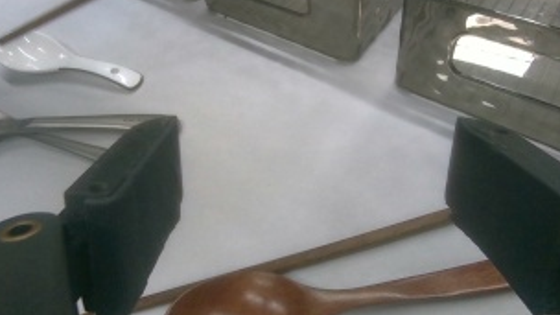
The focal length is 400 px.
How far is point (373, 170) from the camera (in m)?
0.234
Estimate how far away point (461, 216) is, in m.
0.096
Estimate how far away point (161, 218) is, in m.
0.085
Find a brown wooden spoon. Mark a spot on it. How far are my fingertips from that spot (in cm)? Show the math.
Where the fingertips would meet: at (309, 136), depth ≈ 11.2 cm
Brown wooden spoon: at (293, 301), depth ≈ 17.8 cm
Ahead = object depth − fingertip depth = 17.8 − 11.2 = 6.6 cm
Right of the fingertips ≈ -0.2 cm
Down from the fingertips ≈ 7.8 cm
Total distance = √(ahead² + right² + down²) = √(6.6² + (-0.2)² + 7.8²) = 10.2 cm
